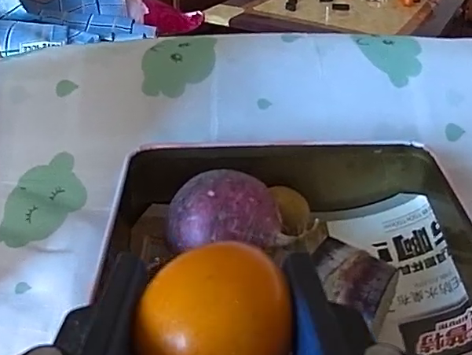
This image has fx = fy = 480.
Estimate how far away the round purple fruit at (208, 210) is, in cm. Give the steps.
Actual size ≈ 4.7 cm
Opposite edges: (167, 212), (279, 207)
Size in the image = √((279 - 167)² + (212 - 207)²) = 112 px
Distance from the camera = focal length · actual size / size in the image = 480 · 4.7 / 112 = 20.1 cm
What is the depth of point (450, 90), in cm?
27.7
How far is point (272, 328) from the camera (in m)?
0.096
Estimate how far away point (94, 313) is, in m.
0.093
